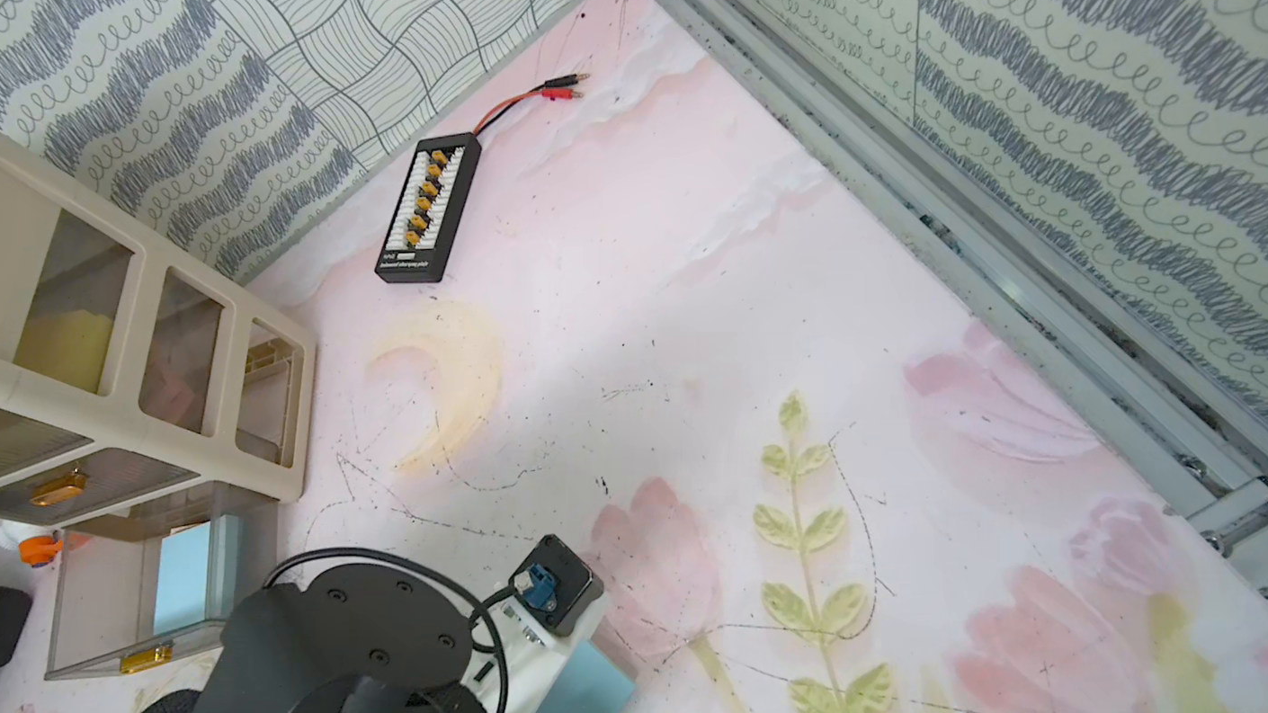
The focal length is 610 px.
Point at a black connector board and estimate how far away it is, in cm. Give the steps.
Location: (446, 156)
Edges: (406, 281), (450, 136)
Span in pixels = √((450 − 406)² + (281 − 136)²) = 152 px
Real span ≈ 14.6 cm
Distance = focal length × real span ÷ span in pixels = 610 × 14.6 ÷ 152 = 58.6 cm
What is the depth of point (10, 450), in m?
0.375
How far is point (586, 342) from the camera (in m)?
0.465
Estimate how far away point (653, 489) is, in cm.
40.4
